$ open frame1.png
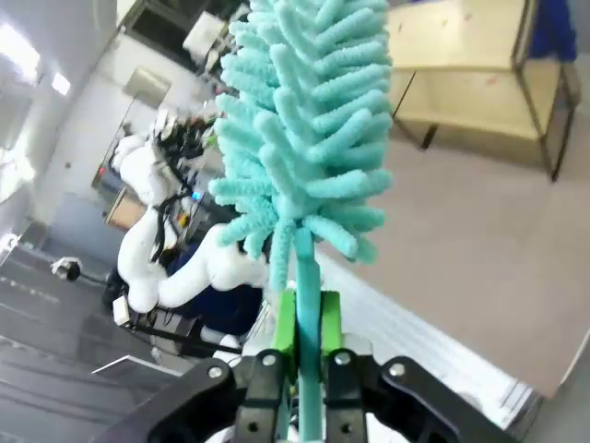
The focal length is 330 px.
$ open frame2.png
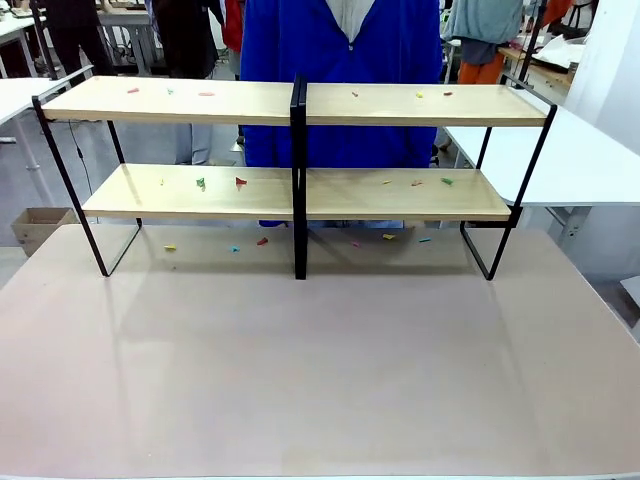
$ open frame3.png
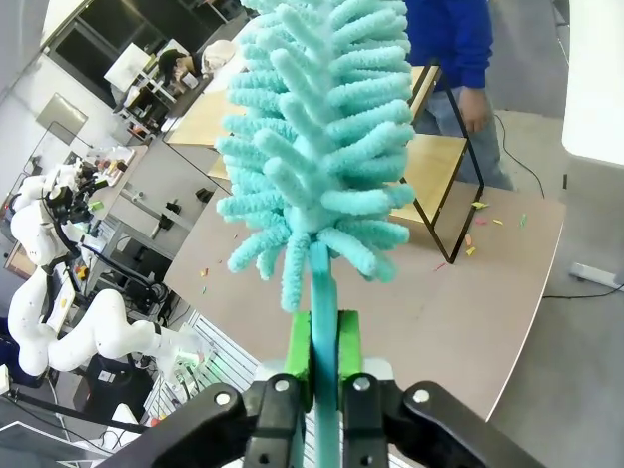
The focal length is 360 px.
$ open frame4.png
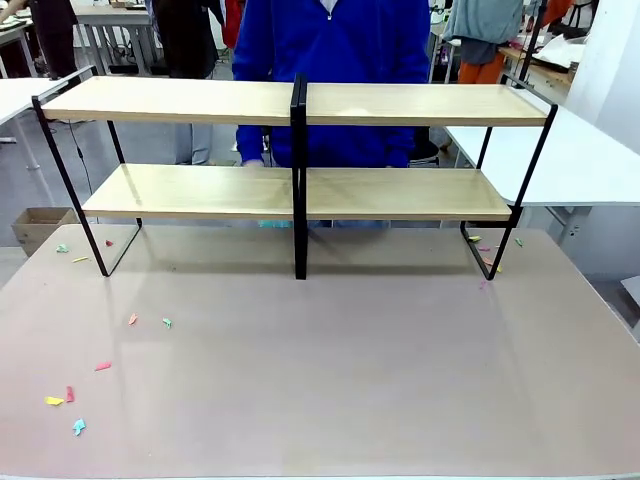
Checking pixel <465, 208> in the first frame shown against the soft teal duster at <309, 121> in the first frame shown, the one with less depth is the soft teal duster at <309, 121> in the first frame shown.
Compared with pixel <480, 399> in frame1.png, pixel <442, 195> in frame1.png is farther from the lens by 16.1 cm.
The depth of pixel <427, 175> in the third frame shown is 64.9 cm.
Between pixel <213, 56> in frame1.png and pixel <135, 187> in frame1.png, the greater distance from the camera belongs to pixel <213, 56> in frame1.png.
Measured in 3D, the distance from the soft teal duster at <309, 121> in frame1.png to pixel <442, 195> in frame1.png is 77.3 cm.
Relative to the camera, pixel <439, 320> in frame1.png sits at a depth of 68.1 cm.
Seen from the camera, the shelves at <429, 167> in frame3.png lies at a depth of 65.5 cm.
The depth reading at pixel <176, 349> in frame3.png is 112.4 cm.
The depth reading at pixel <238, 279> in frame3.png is 105.8 cm.
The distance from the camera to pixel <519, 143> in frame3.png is 164.1 cm.
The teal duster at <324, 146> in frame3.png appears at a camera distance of 11.2 cm.
